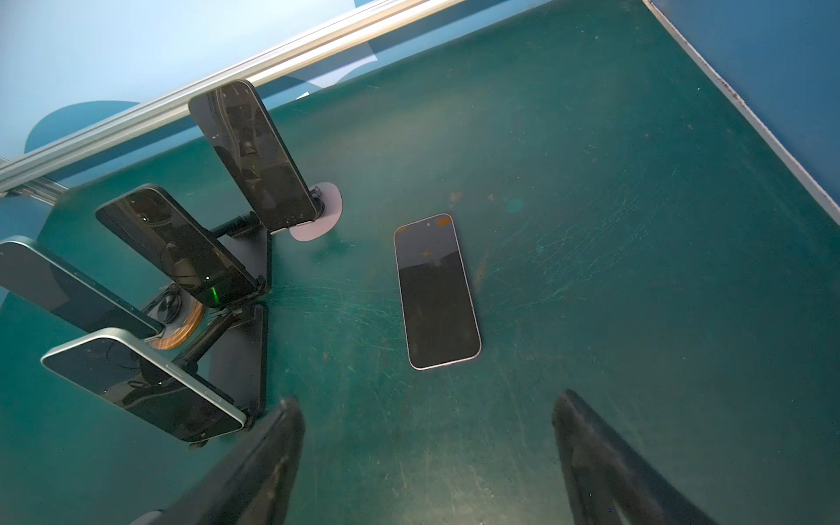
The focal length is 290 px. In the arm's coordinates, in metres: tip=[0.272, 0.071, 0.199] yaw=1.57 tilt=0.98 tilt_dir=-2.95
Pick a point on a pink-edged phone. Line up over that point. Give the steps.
Pink-edged phone: at (436, 291)
Spot straight below the gripper: (480, 409)
Gap right in the picture ≈ -0.034 m
Gap up in the picture ≈ 0.101 m
Picture right, in the arm's axes = (cos(yaw), sin(yaw)) = (cos(1.57), sin(1.57)) = (0.001, 1.000)
Picture up, in the arm's axes = (-sin(yaw), cos(yaw)) = (-1.000, 0.001)
Move = gap right · picture right + gap up · picture up = -0.034 · (0.001, 1.000) + 0.101 · (-1.000, 0.001) = (-0.101, -0.034) m
Goal = tip + move = (0.272, 0.071) + (-0.101, -0.034) = (0.171, 0.037) m
Distance to move = √((-0.101)² + (-0.034)²) = 0.107 m
Lined up already (within 0.02 m)? 0.107 ≥ 0.02, so no
